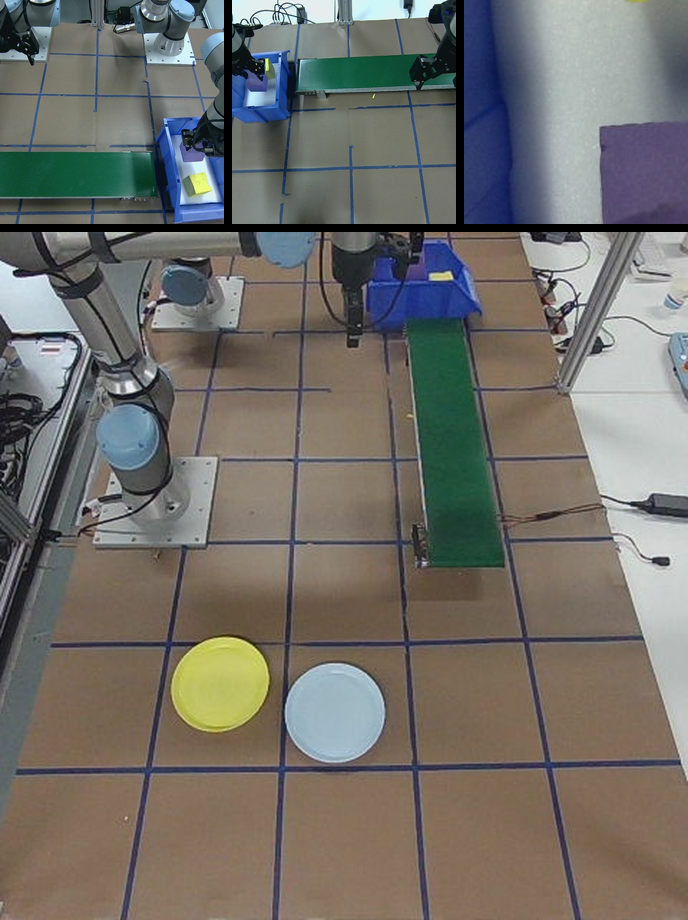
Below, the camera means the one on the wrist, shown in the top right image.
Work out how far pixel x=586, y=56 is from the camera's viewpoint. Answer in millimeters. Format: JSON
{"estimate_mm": 235}
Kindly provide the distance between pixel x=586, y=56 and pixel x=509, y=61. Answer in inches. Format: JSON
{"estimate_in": 1.4}
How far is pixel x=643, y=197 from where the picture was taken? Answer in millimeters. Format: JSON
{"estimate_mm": 129}
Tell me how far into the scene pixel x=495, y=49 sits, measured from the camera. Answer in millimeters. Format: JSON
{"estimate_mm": 241}
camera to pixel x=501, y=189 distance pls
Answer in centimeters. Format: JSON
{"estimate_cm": 24.7}
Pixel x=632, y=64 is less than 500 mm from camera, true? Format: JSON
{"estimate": true}
